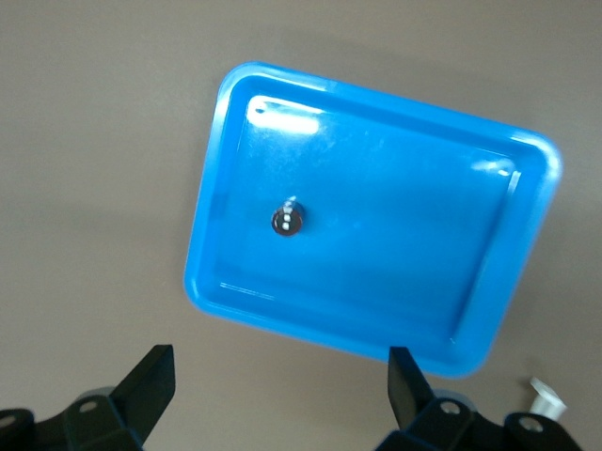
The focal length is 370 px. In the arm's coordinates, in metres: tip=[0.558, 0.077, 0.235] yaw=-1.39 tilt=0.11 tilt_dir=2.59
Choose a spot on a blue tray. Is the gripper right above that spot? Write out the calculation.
Blue tray: at (419, 201)
Where the gripper would land: (311, 248)
Gap right in the image ~ 0.115 m
Gap up in the image ~ 0.050 m
Image right, in the arm's axes = (cos(yaw), sin(yaw)) = (cos(-1.39), sin(-1.39)) = (0.180, -0.984)
Image up, in the arm's axes = (-sin(yaw), cos(yaw)) = (0.984, 0.180)
Move = gap right * image right + gap up * image up = 0.115 * (0.180, -0.984) + 0.050 * (0.984, 0.180) = (0.070, -0.104) m
Goal = tip + move = (0.558, 0.077) + (0.070, -0.104) = (0.628, -0.027) m
Distance to move = sqrt(0.070**2 + (-0.104)**2) = 0.125 m
Lined up (within 0.02 m)? 0.125 >= 0.02, so no
